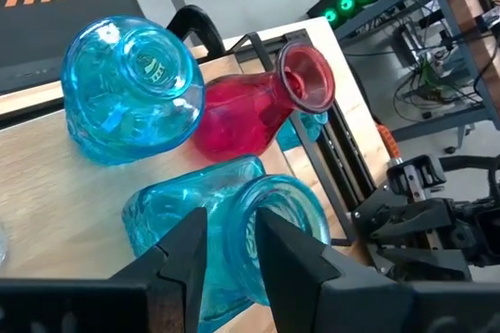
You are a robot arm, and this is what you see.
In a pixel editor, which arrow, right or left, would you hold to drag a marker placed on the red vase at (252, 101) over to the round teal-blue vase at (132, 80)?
left
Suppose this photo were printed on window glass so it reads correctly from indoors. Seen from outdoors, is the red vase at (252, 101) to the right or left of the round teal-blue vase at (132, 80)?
left
